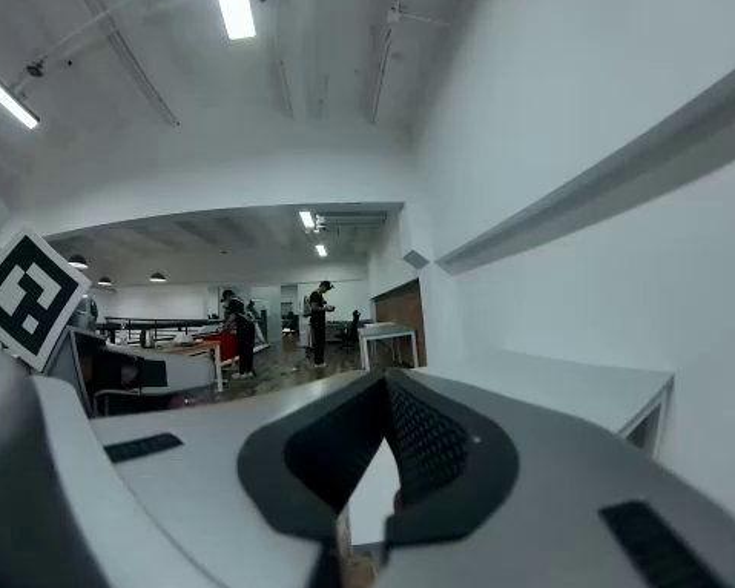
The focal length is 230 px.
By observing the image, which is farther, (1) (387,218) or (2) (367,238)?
(2) (367,238)

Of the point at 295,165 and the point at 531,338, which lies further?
the point at 295,165

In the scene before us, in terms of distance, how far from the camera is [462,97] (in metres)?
1.117

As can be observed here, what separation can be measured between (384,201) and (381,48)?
141.1 cm

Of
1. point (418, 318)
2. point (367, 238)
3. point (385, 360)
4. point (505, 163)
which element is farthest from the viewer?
point (367, 238)

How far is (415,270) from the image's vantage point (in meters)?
2.743

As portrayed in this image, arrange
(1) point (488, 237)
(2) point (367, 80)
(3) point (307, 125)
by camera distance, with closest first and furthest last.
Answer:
(1) point (488, 237), (2) point (367, 80), (3) point (307, 125)

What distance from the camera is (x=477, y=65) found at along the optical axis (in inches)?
34.39

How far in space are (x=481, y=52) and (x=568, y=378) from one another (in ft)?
5.673

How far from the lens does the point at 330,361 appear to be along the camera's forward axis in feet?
16.172

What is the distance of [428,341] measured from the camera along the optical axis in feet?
7.377

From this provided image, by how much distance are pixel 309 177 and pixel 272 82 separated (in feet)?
3.735

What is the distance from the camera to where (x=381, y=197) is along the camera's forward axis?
2123mm

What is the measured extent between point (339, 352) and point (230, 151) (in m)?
4.938

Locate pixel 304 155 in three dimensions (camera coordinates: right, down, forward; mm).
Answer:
(-669, -1392, 2076)

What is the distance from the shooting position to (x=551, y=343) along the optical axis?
37.51 inches

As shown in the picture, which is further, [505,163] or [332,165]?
[332,165]

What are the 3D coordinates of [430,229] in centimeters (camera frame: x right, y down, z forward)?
(57.2, -57.8, 199.1)

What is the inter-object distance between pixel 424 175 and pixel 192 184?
7.916ft

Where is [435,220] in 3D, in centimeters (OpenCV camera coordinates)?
(58.2, -62.6, 186.6)

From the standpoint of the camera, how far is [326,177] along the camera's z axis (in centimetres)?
208.4

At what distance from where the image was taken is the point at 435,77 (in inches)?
54.74

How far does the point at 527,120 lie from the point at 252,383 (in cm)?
440.1
